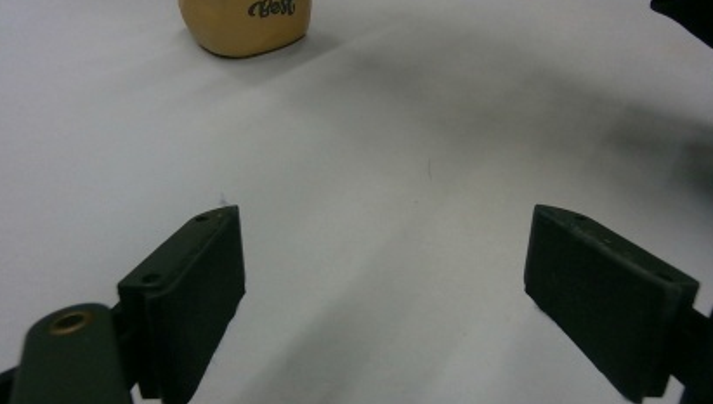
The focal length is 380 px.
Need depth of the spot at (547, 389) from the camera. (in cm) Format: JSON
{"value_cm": 14.2}
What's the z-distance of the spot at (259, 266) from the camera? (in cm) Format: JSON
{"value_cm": 15.7}
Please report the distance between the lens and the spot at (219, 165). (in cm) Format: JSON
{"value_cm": 18.8}
